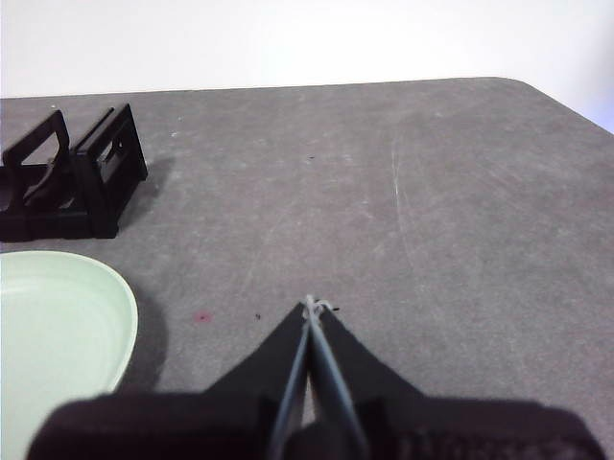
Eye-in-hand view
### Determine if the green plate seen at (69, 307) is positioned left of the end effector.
yes

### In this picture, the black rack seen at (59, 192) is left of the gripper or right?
left

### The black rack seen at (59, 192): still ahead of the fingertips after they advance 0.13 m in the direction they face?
yes

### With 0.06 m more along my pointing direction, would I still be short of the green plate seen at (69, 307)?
yes

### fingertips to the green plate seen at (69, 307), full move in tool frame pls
0.166 m to the left; 0.084 m down; 0.140 m forward

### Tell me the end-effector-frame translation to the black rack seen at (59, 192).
0.240 m to the left; 0.044 m down; 0.279 m forward

